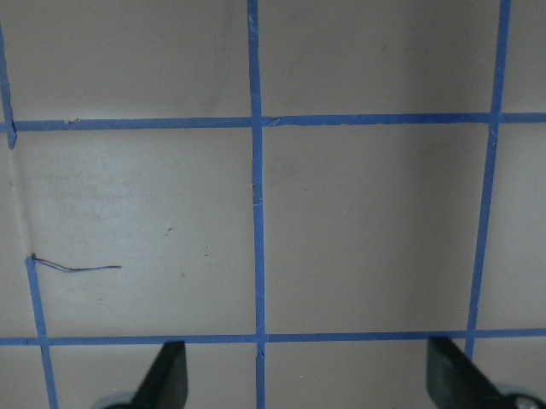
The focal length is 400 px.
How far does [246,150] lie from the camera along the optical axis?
0.403 metres

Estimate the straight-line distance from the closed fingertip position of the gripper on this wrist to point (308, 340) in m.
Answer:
0.311

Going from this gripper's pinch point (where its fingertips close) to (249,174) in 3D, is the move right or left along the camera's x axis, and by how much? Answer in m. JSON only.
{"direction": "left", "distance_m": 0.038}

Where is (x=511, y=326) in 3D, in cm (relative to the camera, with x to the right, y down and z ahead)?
(27.1, 14.0, 45.2)

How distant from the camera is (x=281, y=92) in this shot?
39.0 cm

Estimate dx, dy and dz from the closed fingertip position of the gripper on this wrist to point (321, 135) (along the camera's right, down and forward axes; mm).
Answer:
(35, -128, 240)

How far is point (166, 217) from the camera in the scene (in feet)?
1.374

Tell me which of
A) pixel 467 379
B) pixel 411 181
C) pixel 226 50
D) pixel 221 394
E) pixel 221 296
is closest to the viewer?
pixel 467 379

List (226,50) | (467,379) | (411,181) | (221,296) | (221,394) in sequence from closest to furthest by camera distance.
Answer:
(467,379) < (226,50) < (411,181) < (221,296) < (221,394)

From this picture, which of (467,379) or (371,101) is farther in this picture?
(371,101)

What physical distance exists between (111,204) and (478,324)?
427mm

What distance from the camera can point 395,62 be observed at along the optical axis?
1.262 ft

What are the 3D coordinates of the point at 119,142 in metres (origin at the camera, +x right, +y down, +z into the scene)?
(-0.157, -0.062, 0.400)

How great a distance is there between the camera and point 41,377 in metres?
0.462

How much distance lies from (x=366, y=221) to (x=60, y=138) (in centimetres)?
32.5

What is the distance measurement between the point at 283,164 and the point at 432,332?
10.19 inches

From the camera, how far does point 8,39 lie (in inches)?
14.82

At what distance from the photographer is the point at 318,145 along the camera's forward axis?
40.3 centimetres

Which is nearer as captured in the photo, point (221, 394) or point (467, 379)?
point (467, 379)

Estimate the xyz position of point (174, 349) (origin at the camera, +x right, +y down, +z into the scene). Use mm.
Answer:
(-35, 50, 137)

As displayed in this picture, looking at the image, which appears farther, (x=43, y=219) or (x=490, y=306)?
(x=490, y=306)

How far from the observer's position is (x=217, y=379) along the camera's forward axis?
0.465 metres

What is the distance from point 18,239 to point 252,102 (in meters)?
0.289

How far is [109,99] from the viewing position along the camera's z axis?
39.0cm

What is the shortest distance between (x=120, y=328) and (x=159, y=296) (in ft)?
0.199

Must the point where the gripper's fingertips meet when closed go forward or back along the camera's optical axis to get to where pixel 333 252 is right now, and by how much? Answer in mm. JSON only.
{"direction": "forward", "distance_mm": 269}

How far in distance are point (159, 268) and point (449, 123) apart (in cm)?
33.8
